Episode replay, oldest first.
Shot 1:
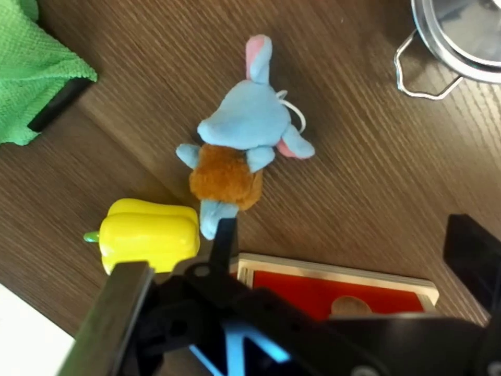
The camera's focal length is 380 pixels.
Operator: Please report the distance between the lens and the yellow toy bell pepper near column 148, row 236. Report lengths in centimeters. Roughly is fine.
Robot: 23 centimeters
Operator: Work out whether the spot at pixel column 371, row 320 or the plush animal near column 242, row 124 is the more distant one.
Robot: the plush animal near column 242, row 124
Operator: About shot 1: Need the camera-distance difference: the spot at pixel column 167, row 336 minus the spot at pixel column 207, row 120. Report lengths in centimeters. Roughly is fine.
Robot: -8 centimeters
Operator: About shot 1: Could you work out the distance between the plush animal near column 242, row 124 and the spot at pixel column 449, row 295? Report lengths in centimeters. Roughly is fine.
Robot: 20 centimeters
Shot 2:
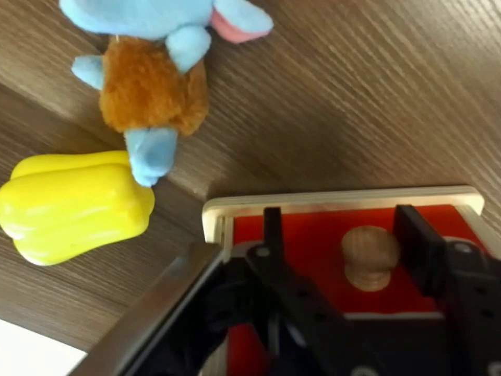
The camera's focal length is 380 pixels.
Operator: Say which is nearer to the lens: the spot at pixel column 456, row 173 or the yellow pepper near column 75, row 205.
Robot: the yellow pepper near column 75, row 205
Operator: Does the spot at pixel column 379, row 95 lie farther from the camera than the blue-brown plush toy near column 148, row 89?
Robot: yes
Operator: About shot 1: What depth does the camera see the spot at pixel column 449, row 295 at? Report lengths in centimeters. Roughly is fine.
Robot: 27 centimeters
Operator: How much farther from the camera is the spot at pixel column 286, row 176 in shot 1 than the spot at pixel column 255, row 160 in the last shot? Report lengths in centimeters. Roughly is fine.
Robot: 5 centimeters
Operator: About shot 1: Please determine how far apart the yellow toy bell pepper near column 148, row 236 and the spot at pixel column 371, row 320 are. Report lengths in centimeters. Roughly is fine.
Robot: 17 centimeters
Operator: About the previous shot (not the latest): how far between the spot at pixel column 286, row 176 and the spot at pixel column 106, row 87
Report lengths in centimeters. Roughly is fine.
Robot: 12 centimeters
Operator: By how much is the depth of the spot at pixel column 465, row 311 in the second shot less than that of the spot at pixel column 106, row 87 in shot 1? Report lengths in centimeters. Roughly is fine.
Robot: 15 centimeters
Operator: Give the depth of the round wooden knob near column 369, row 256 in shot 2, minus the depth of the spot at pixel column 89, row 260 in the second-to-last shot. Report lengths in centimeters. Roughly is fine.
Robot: -15 centimeters
